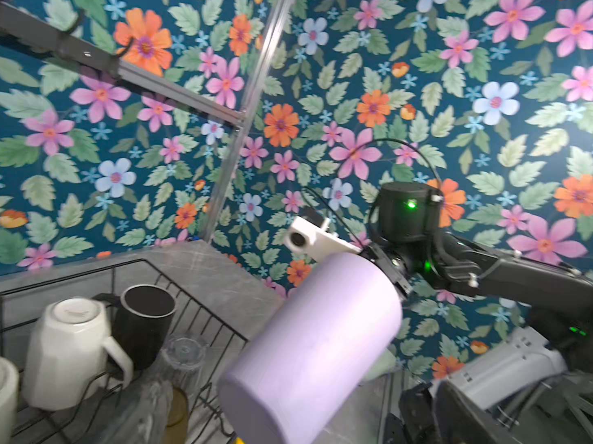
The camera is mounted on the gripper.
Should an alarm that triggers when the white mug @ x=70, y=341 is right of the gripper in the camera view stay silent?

yes

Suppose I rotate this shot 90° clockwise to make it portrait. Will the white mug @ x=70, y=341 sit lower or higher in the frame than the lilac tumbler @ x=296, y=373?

higher

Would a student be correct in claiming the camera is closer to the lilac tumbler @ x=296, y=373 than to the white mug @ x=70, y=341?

yes

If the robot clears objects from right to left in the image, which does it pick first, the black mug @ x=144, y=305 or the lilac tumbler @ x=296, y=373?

the lilac tumbler

